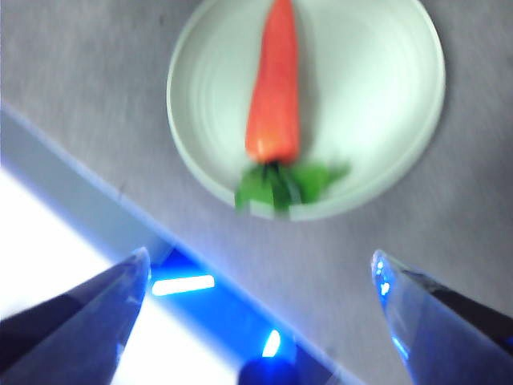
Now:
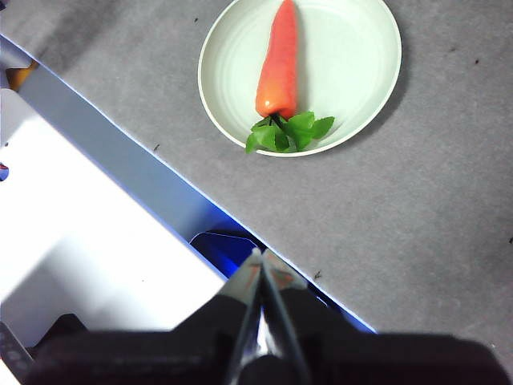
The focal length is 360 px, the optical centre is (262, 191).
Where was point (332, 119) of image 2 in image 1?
[348, 165]
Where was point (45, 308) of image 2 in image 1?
out of view
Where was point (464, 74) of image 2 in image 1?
out of view
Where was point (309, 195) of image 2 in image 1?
[319, 258]
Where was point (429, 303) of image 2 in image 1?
out of view
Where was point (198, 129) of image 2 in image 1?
[173, 167]
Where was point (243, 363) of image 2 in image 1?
on the gripper
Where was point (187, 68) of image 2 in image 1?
[153, 83]
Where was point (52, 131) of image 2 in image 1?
out of view
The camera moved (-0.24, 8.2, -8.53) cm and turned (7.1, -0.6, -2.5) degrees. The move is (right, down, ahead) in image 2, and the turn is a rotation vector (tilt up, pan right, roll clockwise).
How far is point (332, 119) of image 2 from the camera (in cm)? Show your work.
Match in image 1: (348, 165)
Lens distortion: small
Without the rotation = (348, 165) rotated by (-7.1, 0.6, 2.5) degrees = (352, 214)
Disparity in y = 214 - 119 = 95 px
Pixels from centre = 214 - 191 = 23 px
Depth = (focal length × move down - pixels from centre × move ahead) / disparity = (360 × 8.2 - 23 × (-8.53)) / 95 = (2952 - (-196.19)) / 95 = 3148.19 / 95 = 33.1 cm
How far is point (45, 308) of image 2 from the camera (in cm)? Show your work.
Match in image 1: out of view, so can't triangulate
Depth ≈ 38.1 cm
